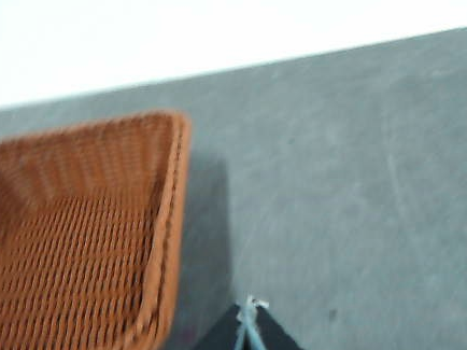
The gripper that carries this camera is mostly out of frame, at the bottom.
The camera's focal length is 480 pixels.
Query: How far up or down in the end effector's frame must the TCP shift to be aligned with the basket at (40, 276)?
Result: Down by 9.2 centimetres
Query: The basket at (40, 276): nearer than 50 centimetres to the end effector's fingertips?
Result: Yes
